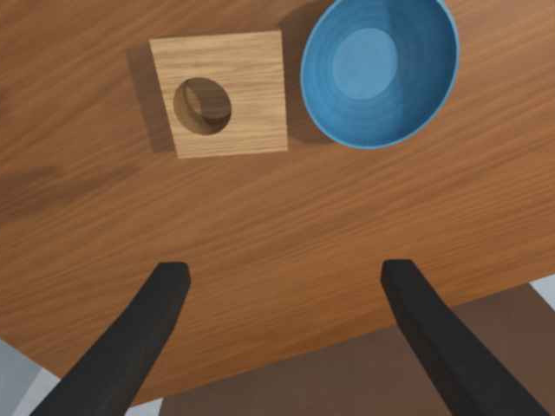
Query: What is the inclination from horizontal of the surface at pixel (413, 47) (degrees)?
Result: 42
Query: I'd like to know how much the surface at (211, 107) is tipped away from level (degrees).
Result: 0
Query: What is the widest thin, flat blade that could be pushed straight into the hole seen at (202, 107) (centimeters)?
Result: 4
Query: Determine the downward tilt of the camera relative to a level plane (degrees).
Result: 58
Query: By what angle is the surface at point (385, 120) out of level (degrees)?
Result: 51
